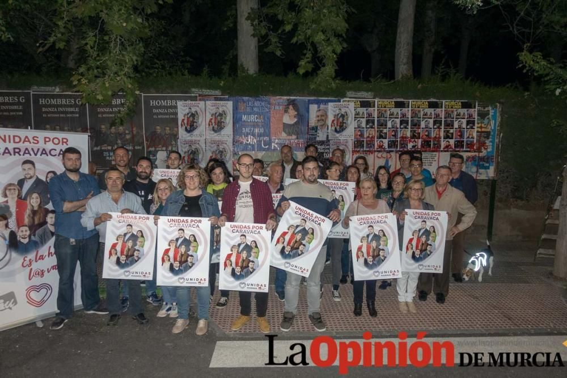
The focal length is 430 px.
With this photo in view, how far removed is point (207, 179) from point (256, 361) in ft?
7.54

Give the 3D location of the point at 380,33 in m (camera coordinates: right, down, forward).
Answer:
(5.95, -9.51, 26.45)

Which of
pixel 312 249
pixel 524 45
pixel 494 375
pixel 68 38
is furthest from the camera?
pixel 68 38

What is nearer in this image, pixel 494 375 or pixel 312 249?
pixel 494 375

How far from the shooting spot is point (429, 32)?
62.7 feet

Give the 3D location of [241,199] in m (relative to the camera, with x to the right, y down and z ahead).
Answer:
(-0.52, 0.13, 5.41)

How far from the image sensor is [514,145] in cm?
1008

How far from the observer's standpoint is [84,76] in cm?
814

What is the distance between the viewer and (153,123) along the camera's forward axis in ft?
30.3

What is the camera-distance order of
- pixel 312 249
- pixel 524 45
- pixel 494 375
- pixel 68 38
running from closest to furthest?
pixel 494 375, pixel 312 249, pixel 524 45, pixel 68 38

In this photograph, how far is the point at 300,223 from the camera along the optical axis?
17.5 ft

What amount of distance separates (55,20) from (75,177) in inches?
180

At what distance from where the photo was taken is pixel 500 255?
29.4 feet

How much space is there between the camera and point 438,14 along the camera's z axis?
2042cm

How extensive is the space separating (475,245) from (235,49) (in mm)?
9725

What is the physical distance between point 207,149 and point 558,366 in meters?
7.12

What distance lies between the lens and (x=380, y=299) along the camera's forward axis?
646cm

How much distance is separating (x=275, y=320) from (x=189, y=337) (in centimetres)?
115

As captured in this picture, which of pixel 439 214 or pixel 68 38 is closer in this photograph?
pixel 439 214

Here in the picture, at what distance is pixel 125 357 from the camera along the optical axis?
4.74 m

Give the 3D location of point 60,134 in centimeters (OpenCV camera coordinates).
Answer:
(-292, -72, 568)

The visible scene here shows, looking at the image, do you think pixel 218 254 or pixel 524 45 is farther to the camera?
pixel 524 45

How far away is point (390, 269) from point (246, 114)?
5067mm
